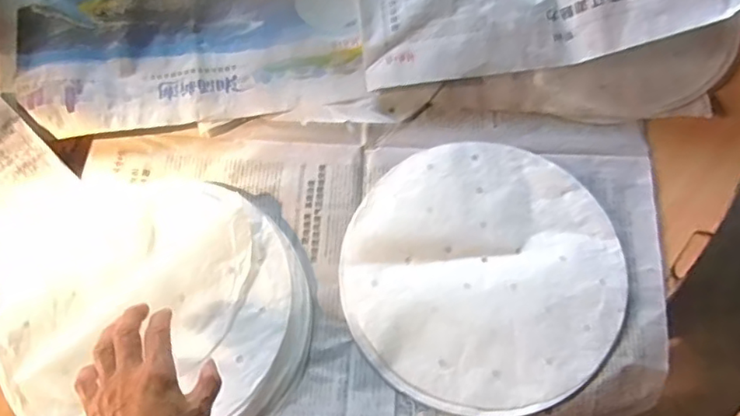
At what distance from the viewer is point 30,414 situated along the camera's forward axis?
484 mm

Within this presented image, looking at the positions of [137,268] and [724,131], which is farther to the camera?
[724,131]

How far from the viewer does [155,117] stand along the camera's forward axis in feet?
1.945

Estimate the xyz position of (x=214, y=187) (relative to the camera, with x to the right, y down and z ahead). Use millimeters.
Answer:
(-151, -20, 571)

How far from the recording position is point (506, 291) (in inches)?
20.78

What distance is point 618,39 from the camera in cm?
57.1

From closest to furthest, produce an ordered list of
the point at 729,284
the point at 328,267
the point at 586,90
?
the point at 328,267, the point at 586,90, the point at 729,284

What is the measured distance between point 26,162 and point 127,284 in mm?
162

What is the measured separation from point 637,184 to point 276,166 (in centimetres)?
34.8

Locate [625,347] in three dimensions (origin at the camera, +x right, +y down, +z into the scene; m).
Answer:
(0.221, 0.121, 0.519)

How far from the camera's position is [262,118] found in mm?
605

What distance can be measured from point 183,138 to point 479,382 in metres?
0.364

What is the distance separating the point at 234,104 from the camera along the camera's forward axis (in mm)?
608

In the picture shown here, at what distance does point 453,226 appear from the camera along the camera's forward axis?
0.557m

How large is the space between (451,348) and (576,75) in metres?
0.310

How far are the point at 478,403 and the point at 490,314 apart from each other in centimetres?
7.6

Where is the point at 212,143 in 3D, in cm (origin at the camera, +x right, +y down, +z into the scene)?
(-15.8, -6.5, 59.3)

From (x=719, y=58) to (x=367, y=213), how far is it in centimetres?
39.7

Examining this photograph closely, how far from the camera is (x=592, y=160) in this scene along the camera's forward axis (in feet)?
1.941

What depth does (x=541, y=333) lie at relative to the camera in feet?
1.687

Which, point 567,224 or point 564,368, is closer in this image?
point 564,368

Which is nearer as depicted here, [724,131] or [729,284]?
[724,131]

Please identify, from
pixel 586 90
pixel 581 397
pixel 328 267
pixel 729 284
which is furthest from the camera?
pixel 729 284
